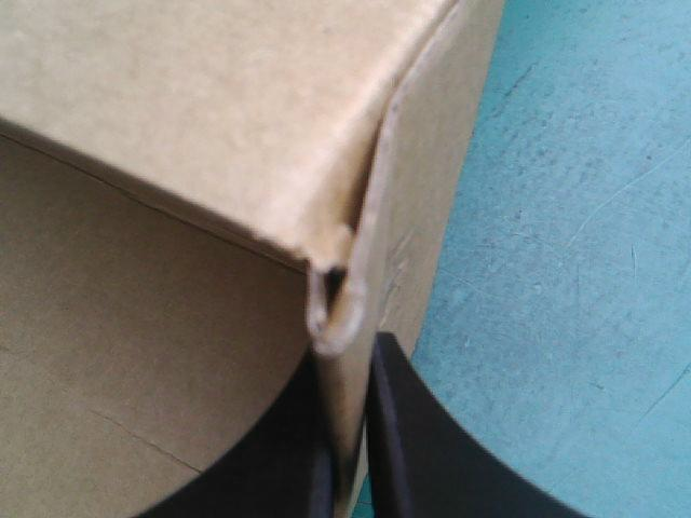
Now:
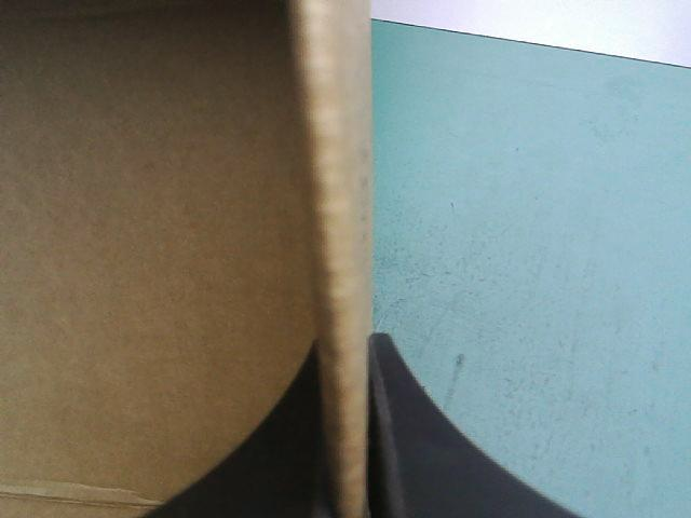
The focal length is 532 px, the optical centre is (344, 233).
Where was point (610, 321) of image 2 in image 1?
out of view
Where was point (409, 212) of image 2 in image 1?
out of view
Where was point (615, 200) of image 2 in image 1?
out of view
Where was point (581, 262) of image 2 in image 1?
out of view
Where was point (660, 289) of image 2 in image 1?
out of view
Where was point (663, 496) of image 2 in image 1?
out of view
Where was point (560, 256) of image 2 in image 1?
out of view
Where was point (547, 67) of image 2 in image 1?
out of view
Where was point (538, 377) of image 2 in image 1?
out of view
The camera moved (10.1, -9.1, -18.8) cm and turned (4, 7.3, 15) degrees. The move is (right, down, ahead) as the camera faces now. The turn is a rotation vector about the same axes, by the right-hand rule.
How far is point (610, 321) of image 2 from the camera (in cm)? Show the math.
In image 1: out of view, so can't triangulate
Estimated depth ≈ 44.4 cm
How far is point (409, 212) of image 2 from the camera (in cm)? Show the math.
In image 1: out of view, so can't triangulate
Estimated depth ≈ 50.4 cm
